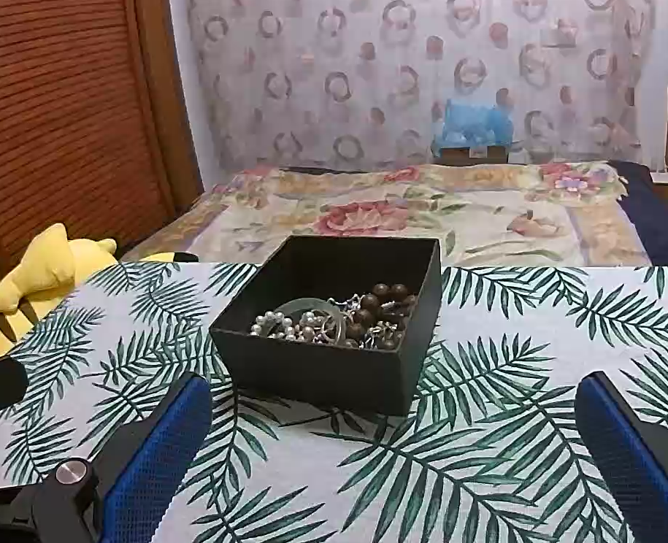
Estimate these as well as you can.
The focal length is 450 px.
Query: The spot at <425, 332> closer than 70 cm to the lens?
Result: Yes
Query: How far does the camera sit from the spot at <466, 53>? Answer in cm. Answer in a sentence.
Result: The estimated depth of the spot at <466, 53> from the camera is 183.7 cm.
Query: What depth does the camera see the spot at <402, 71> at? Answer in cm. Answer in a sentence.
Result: From where the picture was taken, the spot at <402, 71> is about 195.3 cm away.
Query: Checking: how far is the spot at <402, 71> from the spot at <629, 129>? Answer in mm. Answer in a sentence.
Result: Going straight from the spot at <402, 71> to the spot at <629, 129> covers 1127 mm.
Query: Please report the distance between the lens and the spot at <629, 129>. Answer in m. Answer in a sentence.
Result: From where the picture was taken, the spot at <629, 129> is about 1.699 m away.
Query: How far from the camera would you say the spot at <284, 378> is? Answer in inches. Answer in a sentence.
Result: The distance from the camera to the spot at <284, 378> is 11.1 in.
